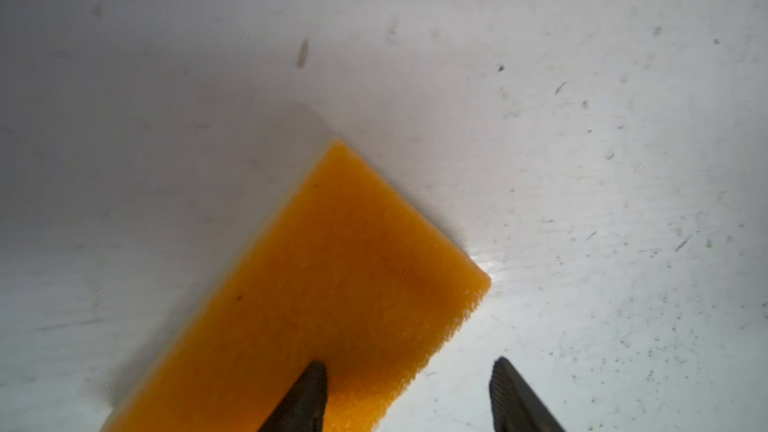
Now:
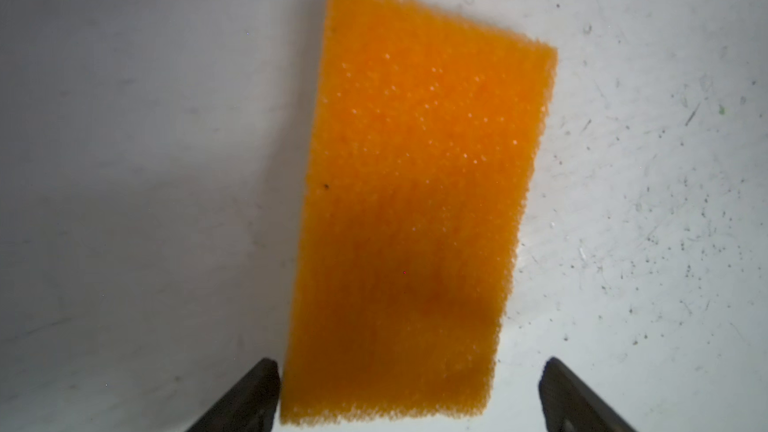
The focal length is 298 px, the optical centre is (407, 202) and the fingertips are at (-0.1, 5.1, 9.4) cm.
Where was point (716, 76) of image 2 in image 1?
[710, 214]
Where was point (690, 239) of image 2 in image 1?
[657, 348]
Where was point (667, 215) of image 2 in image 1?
[642, 324]
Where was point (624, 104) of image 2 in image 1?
[627, 224]
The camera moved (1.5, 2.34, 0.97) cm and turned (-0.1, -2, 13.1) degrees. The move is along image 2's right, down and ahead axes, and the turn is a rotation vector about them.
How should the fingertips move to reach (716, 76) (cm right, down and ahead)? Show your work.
Same point in image 1: (710, 214)
Lens distortion: small, but non-square pixels can throw off triangulation
Estimated depth ≈ 13.3 cm
Right of the camera ≈ 13.9 cm
Down from the camera ≈ -5.3 cm
Offset = (right, down, depth) - fingertips = (13.9, -5.3, 13.3) - (-0.1, 5.1, 9.4) = (14.0, -10.4, 3.9) cm
Would closing now pinch that exact spot? no
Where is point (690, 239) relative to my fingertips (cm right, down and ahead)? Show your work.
Same point in image 1: (657, 348)
Lens distortion: small, but non-square pixels can throw off triangulation
Estimated depth ≈ 14.5 cm
Right of the camera = (x - centre x) * depth / focal length = (690 - 407) * 14.5 / 298 = 13.8 cm
Down from the camera = (y - centre y) * depth / focal length = (239 - 202) * 14.5 / 298 = 1.8 cm
Offset = (right, down, depth) - fingertips = (13.8, 1.8, 14.5) - (-0.1, 5.1, 9.4) = (13.9, -3.3, 5.1) cm
Would closing now pinch that exact spot? no
